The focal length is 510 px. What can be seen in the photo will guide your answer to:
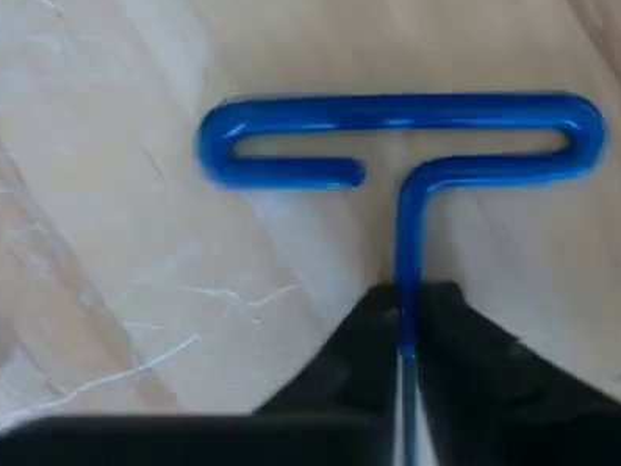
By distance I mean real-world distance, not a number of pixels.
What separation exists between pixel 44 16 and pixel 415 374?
3.31 inches

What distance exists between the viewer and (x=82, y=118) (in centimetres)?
8.1

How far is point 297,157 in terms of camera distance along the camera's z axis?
0.270 ft

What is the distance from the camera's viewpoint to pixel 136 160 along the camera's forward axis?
82mm

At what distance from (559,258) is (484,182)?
0.062 feet

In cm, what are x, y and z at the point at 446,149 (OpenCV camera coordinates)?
(2.2, -1.4, 8.1)

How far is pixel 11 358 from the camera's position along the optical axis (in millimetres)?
92

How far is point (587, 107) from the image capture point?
77 millimetres

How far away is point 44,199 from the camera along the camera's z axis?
8.5cm

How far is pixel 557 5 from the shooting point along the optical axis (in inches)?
2.88

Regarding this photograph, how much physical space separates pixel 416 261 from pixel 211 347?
38 mm

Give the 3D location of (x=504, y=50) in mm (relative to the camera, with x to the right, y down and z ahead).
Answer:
(30, -28, 75)

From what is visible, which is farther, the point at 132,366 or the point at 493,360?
the point at 132,366

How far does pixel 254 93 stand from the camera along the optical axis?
79mm

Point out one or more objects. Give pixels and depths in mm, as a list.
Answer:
- blue T-handle hex key [398, 111]: 78 mm

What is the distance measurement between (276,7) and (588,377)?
0.083 metres
